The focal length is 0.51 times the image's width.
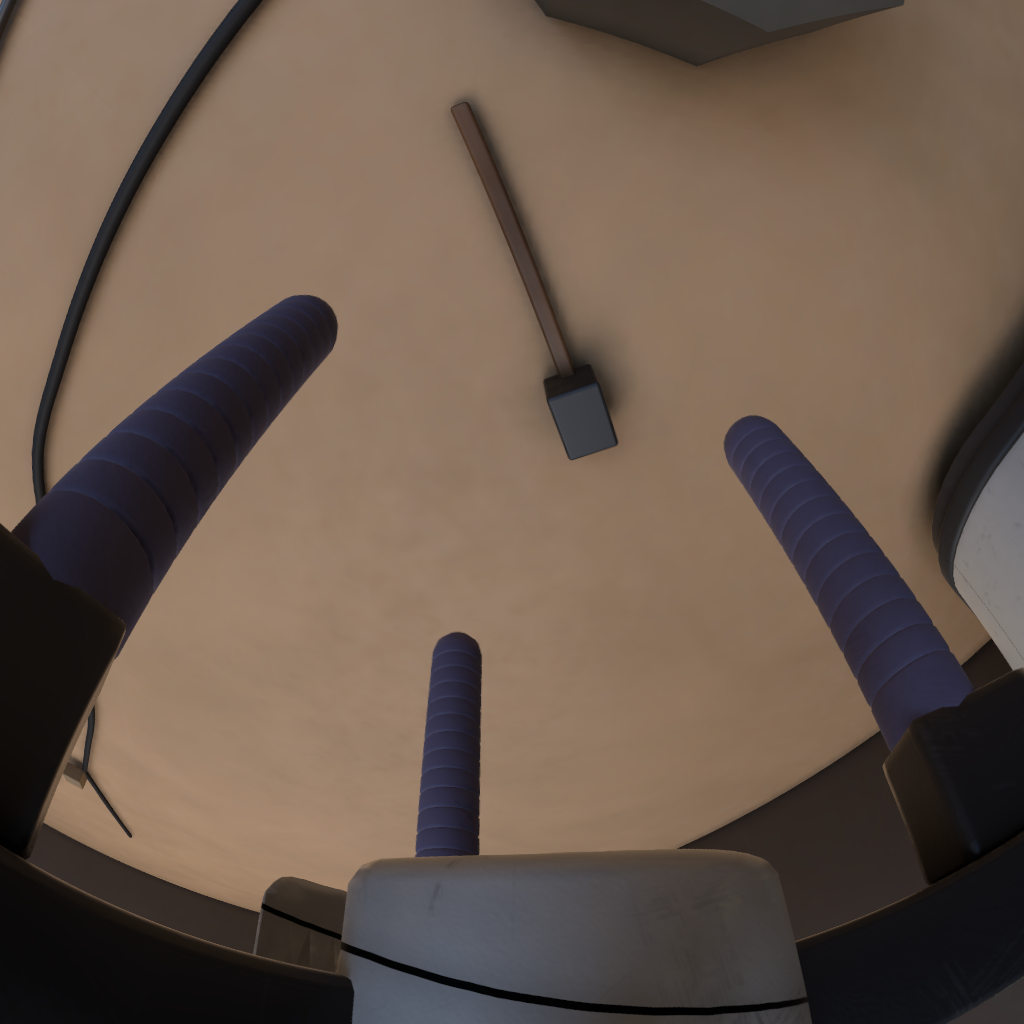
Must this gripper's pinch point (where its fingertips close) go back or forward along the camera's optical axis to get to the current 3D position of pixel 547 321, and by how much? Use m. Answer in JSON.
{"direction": "forward", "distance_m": 0.209}

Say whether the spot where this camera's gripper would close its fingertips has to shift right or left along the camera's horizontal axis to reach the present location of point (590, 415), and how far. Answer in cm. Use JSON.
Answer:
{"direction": "right", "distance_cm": 5.7}

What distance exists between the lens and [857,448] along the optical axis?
0.427 m

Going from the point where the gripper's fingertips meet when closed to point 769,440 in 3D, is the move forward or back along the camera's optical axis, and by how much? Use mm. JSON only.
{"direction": "back", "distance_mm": 29}

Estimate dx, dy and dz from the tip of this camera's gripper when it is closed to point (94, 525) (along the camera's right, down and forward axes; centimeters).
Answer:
(-3.8, 0.9, -10.3)

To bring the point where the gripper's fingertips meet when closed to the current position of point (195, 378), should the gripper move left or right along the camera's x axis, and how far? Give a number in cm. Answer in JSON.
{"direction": "left", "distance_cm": 4.3}

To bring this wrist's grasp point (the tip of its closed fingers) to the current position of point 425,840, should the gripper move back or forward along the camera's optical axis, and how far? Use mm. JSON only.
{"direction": "back", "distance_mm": 28}

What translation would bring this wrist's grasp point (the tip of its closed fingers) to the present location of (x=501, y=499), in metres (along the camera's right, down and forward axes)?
(-0.008, -0.003, 0.315)

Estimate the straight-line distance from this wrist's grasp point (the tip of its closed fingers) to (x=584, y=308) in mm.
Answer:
265

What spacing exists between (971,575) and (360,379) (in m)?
0.599

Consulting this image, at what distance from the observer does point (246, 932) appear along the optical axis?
1.919 m

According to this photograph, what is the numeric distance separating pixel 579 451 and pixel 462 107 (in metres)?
0.259

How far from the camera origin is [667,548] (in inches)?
19.44

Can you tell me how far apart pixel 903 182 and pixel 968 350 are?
0.630 ft

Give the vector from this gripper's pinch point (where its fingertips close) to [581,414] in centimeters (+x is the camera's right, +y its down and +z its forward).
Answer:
(5.0, -6.2, 22.3)

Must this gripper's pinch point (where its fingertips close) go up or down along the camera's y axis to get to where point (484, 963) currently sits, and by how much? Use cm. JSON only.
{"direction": "down", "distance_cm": 4.1}

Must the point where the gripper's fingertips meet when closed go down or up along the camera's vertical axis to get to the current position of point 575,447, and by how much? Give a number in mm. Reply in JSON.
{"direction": "up", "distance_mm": 40}

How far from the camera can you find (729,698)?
2.179 feet

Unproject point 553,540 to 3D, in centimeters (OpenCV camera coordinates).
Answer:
(3.9, 2.7, 48.4)

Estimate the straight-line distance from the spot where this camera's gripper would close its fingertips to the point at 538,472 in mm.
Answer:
302
